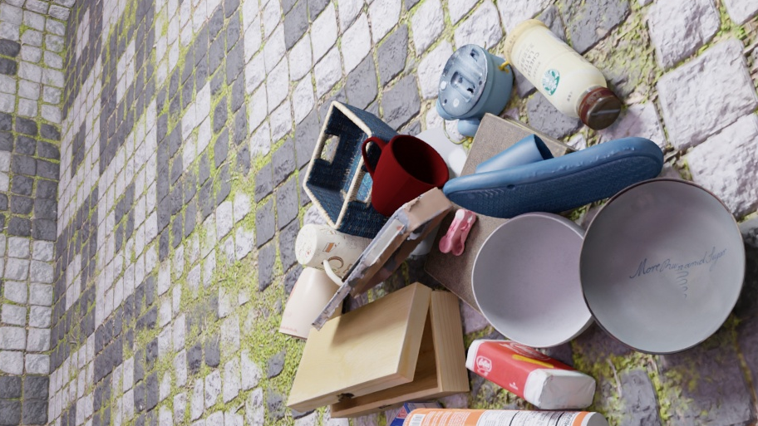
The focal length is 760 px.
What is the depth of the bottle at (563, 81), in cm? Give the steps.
Edge pixels: (512, 30), (616, 120)
Actual span ≈ 14.6 cm
Apparent span = √((616 - 512)² + (120 - 30)²) = 138 px
Depth = focal length × actual span / apparent span = 760 × 14.6 / 138 = 80.4 cm
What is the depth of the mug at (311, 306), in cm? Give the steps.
Edge pixels: (324, 270), (288, 335)
Actual span ≈ 11.2 cm
Apparent span = √((324 - 288)² + (335 - 270)²) = 74 px
Depth = focal length × actual span / apparent span = 760 × 11.2 / 74 = 115.0 cm
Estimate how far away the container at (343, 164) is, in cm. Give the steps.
Edge pixels: (374, 115), (336, 230)
Actual span ≈ 17.2 cm
Apparent span = √((374 - 336)² + (230 - 115)²) = 121 px
Depth = focal length × actual span / apparent span = 760 × 17.2 / 121 = 108.0 cm
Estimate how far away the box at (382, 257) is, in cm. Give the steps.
Edge pixels: (442, 191), (313, 326)
Actual span ≈ 23.1 cm
Apparent span = √((442 - 313)² + (326 - 191)²) = 187 px
Depth = focal length × actual span / apparent span = 760 × 23.1 / 187 = 93.9 cm
